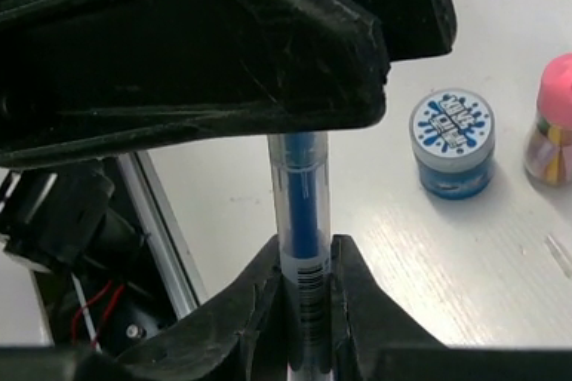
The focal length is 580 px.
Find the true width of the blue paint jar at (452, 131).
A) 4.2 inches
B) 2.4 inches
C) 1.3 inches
B

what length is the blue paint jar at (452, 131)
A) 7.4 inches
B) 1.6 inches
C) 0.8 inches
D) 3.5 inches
D

